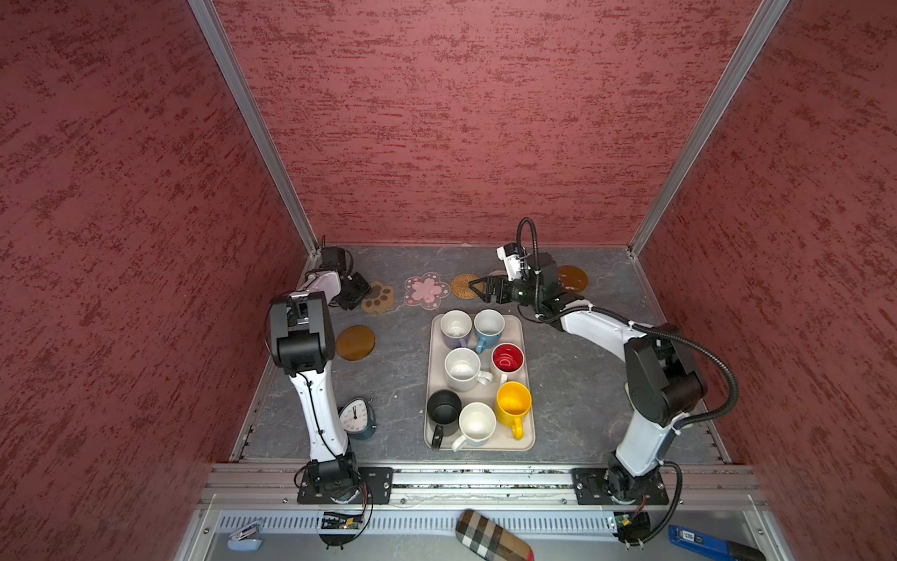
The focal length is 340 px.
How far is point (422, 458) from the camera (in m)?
0.800
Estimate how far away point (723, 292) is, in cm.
86.5
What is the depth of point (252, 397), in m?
0.946
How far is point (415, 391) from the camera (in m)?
0.903
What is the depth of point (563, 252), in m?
1.226
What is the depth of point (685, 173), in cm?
100.2
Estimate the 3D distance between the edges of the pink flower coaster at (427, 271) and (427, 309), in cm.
14.2
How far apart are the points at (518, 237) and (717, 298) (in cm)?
56.1
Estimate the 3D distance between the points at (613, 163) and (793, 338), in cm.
60.5
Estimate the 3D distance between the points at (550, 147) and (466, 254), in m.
0.451
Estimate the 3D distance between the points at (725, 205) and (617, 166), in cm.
29.6
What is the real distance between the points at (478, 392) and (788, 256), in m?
0.739
